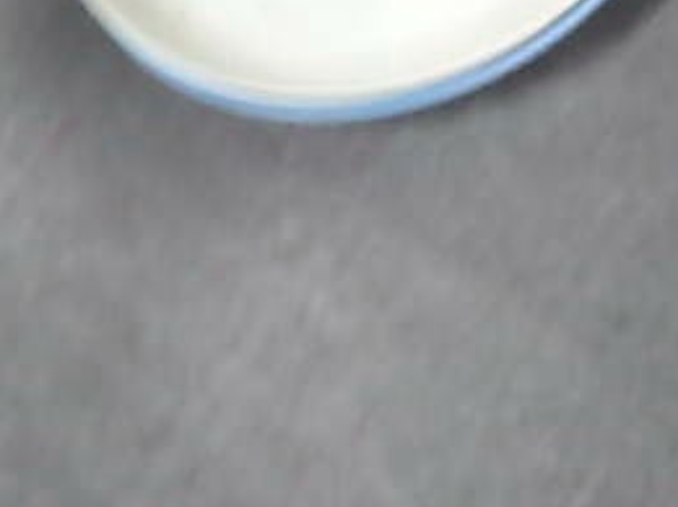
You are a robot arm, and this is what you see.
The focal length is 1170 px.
Question: What distance separates the spot at <658, 162> from the camera (mm)? Return JSON.
Answer: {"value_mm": 336}

Question: The spot at <648, 9> is how far from the camera (mm)? Return JSON.
Answer: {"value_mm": 349}

Question: What distance separates the spot at <650, 271> from the camera (mm)? Return JSON.
Answer: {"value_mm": 329}

Question: Estimate the camera's range to the spot at <650, 354>. (Unit: mm) Return JSON.
Answer: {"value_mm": 323}

Question: How far into the scene is the spot at <76, 479>, counting from the camera (mm)? Return JSON.
Answer: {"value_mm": 356}

